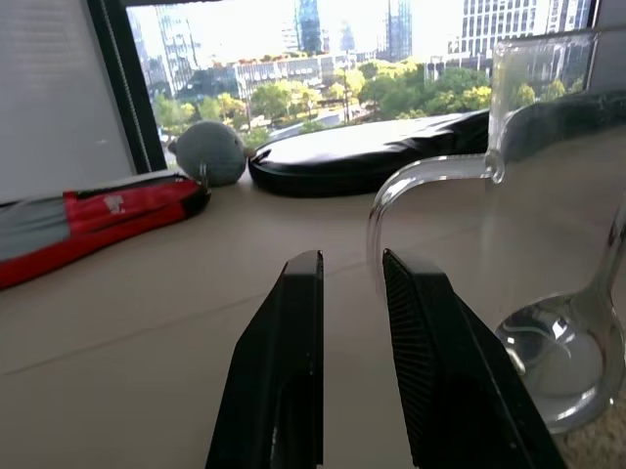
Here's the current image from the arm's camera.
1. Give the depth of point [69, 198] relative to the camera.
14.2in
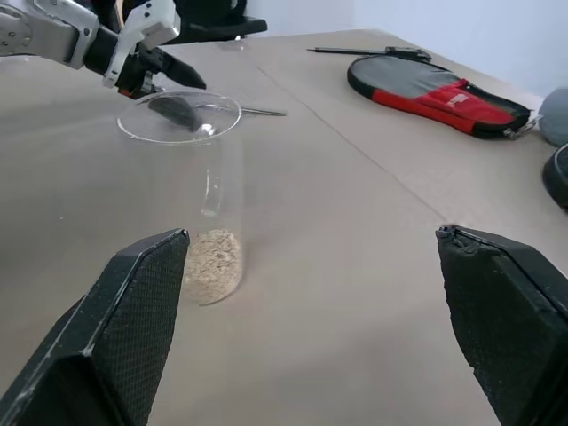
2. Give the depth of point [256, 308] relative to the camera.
8.0in
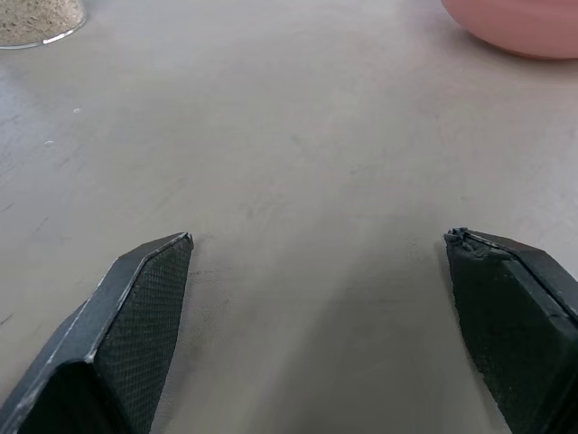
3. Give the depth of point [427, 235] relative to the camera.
4.2in
